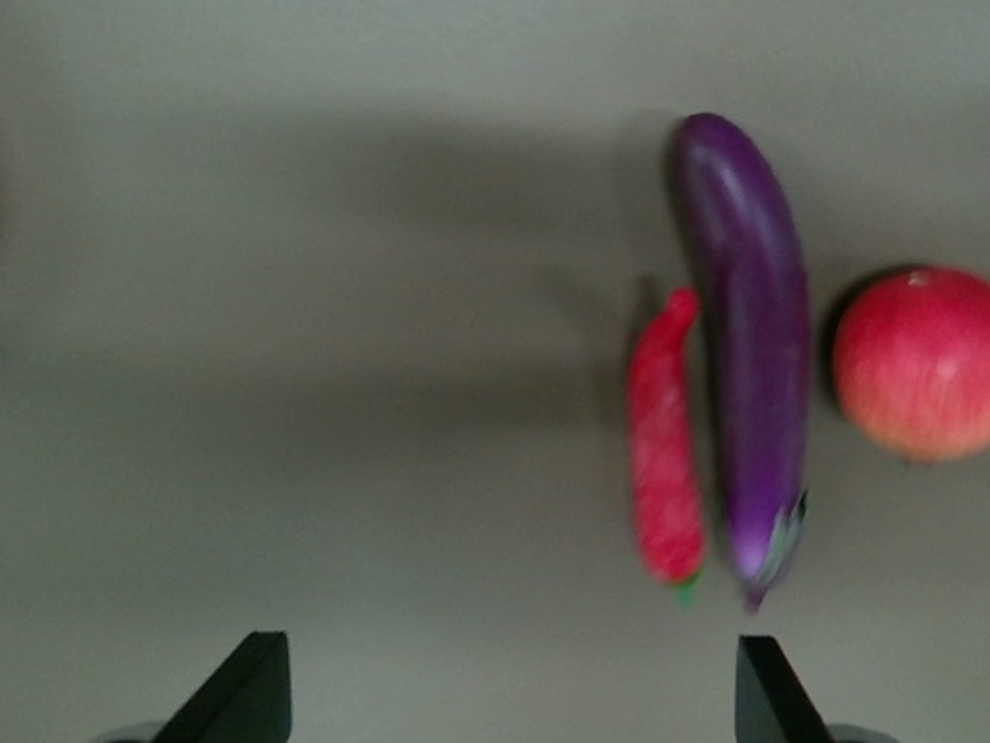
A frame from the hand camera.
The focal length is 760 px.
**Would the purple eggplant make it through a 1 inch-wide passage? Write 1 for yes and 0 for no.**
0

**Can you tell how far the purple eggplant is from the camera? Reply in plain English.**
It's about 11.4 inches away.

